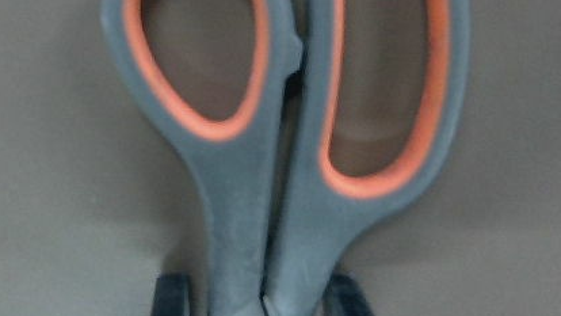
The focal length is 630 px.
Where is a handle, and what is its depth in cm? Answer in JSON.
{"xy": [331, 206], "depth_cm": 14.2}
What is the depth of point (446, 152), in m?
0.146
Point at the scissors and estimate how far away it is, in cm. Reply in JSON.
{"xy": [264, 292], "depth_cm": 14.9}
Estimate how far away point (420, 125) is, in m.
0.145
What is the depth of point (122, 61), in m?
0.144
